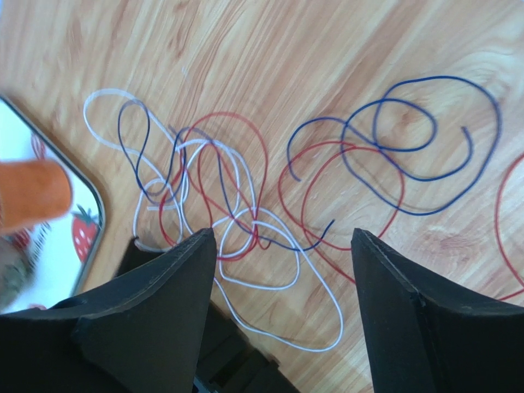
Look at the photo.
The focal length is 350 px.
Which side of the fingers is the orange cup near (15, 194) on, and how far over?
Something like 12.0 inches left.
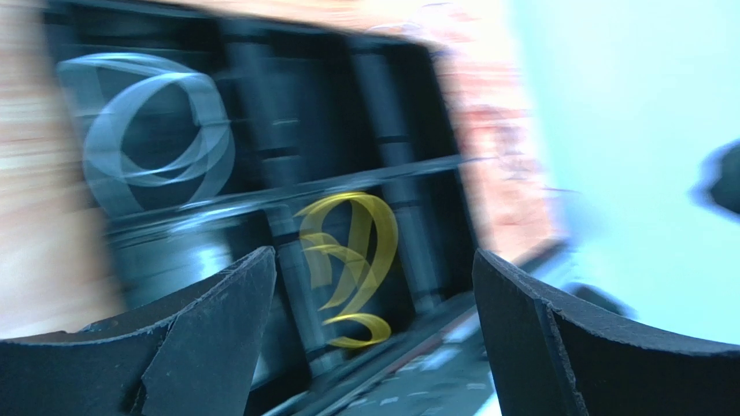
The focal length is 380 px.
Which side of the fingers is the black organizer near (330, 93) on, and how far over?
Something like 1.9 inches left.
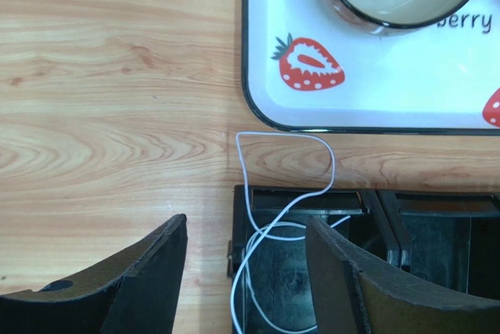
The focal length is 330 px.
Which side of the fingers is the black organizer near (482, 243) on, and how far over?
Something like 8.6 inches right.
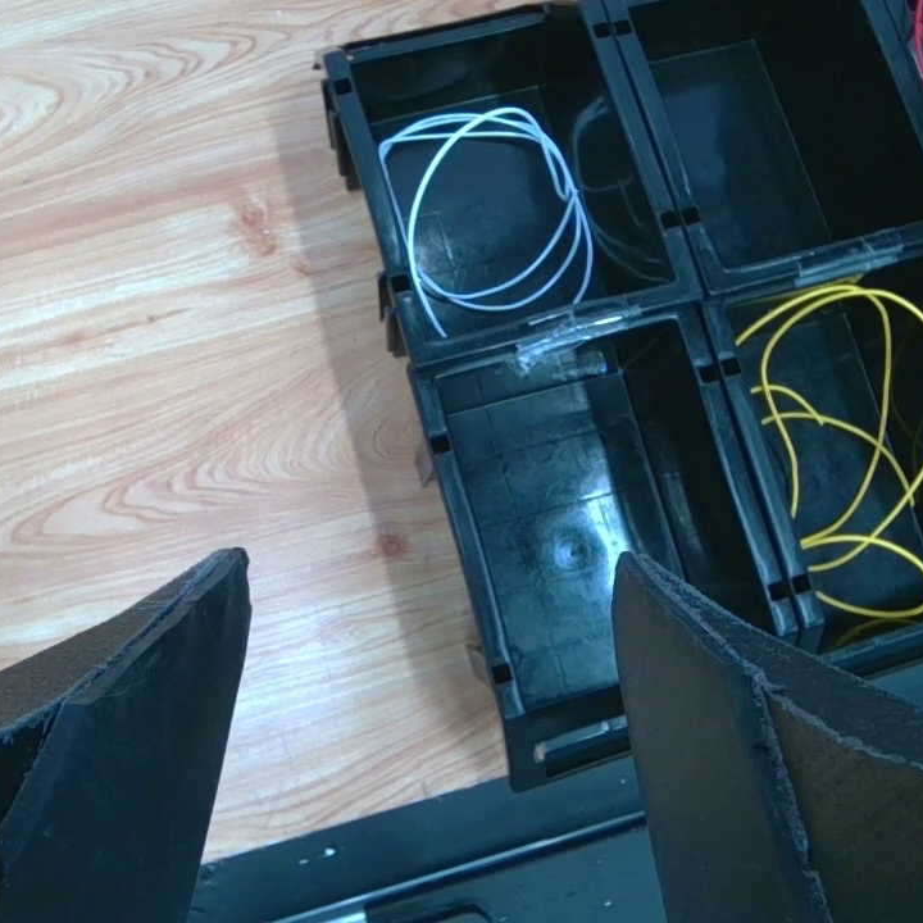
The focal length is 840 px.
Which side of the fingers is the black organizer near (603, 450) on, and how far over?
Something like 3.2 inches right.
